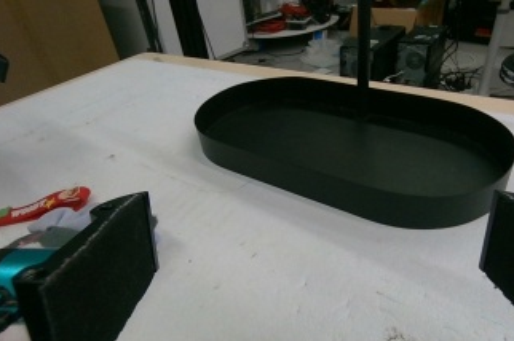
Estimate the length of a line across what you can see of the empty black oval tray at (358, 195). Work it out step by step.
Physical size ≈ 28.4 cm
Edges: (196, 118), (506, 180)
Apparent size = √((506 − 196)² + (180 − 118)²) = 316 px
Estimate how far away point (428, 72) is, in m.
1.599
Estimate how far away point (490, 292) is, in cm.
19.4
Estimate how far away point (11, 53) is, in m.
1.384
